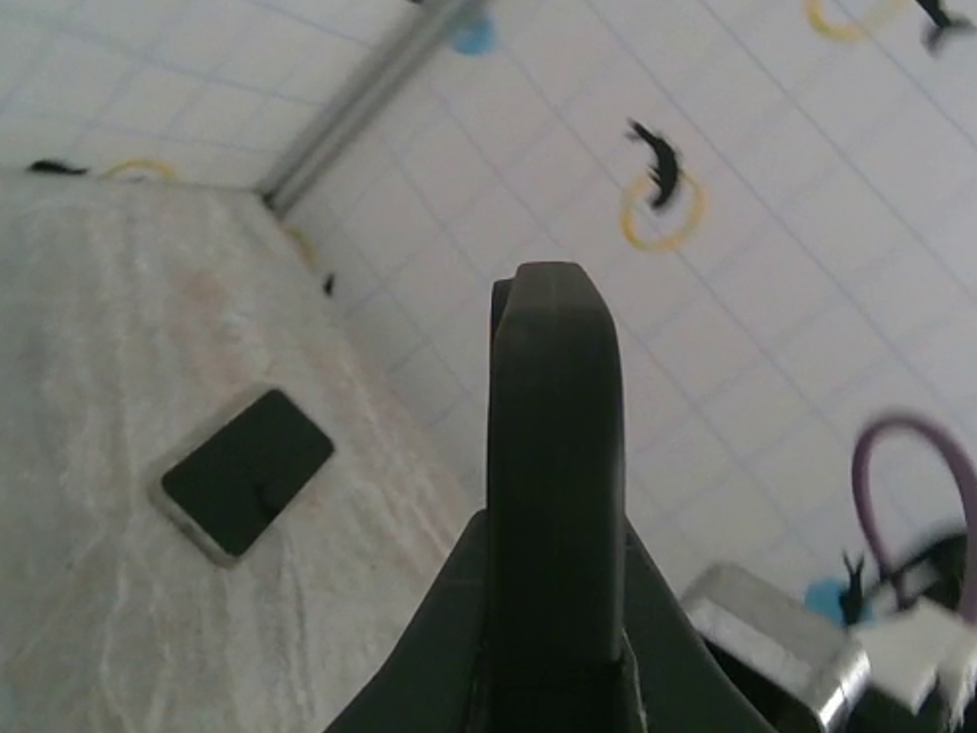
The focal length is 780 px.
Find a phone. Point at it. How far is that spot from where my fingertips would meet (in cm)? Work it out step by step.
Where the fingertips would meet: pixel (547, 550), depth ≈ 9.6 cm
Phone: pixel (244, 472), depth ≈ 51.9 cm
Ahead = object depth - fingertip depth = 51.9 - 9.6 = 42.3 cm
Right of the fingertips ≈ -19.7 cm
Down from the fingertips ≈ 9.4 cm
Straight-line distance = sqrt(ahead^2 + right^2 + down^2) = sqrt(42.3^2 + (-19.7)^2 + 9.4^2) = 47.6 cm
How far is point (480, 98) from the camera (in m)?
0.767
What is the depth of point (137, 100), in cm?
61.8
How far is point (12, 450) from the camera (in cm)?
42.2
